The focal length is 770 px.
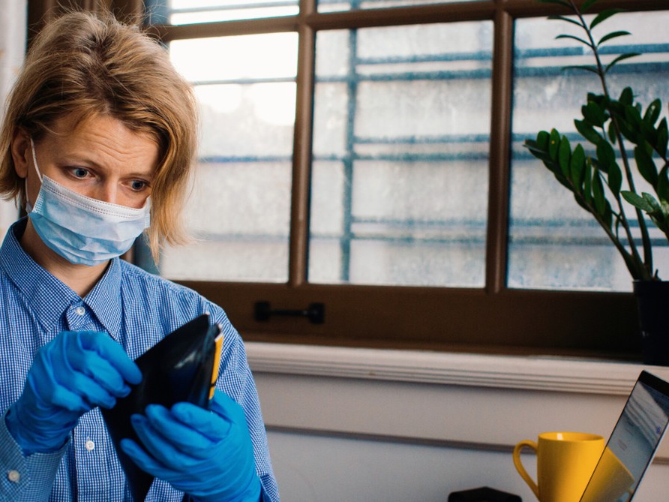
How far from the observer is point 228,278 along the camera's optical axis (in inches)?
69.4

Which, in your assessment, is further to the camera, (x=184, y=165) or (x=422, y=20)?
(x=422, y=20)

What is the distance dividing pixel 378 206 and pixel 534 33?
1.55ft

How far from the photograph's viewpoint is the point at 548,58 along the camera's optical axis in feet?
5.05

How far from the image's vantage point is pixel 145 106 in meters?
0.98

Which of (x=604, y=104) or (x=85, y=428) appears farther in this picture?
(x=604, y=104)

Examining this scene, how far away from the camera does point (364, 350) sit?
143 cm

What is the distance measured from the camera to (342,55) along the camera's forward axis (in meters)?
1.69

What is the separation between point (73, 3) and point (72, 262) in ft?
3.22

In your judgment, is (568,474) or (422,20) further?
(422,20)

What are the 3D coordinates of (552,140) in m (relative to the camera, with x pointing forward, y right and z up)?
(1.25, 0.35, 0.18)

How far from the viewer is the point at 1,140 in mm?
1062

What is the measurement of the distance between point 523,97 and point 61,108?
94 cm

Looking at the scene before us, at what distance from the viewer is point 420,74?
1631mm

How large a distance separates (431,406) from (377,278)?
36 cm

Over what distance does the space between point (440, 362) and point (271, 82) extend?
0.77m

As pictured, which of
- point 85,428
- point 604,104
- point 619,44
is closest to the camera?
point 85,428

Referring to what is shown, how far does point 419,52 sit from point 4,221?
0.95m

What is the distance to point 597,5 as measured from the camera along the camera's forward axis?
148cm

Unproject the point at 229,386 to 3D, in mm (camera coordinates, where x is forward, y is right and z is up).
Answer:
(1075, -145, -188)

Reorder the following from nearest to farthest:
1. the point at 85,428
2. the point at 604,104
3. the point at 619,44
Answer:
the point at 85,428 → the point at 604,104 → the point at 619,44

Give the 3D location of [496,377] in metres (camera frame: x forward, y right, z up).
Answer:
(1.30, 0.27, -0.21)

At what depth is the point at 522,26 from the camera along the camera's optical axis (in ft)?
5.11
